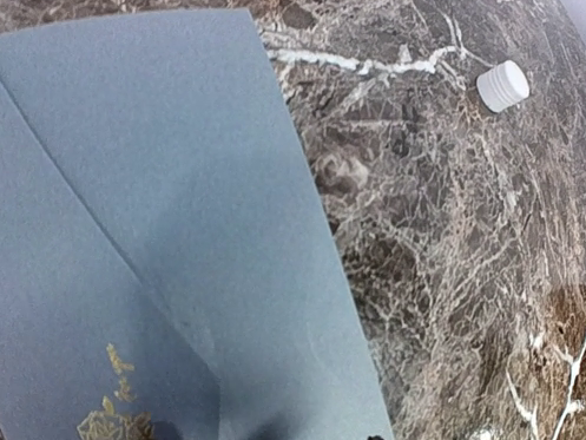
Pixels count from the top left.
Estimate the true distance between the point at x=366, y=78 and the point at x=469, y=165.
Best guess: 2.7 inches.
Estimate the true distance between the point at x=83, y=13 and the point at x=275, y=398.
Best guess: 5.2 inches.
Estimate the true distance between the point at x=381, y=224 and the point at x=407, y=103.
Best guess: 2.4 inches.
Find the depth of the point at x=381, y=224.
5.7 inches from the camera.
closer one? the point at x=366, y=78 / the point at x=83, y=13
the point at x=83, y=13
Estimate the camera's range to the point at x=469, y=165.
Depth: 7.2 inches.
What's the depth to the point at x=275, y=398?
Around 4.3 inches.
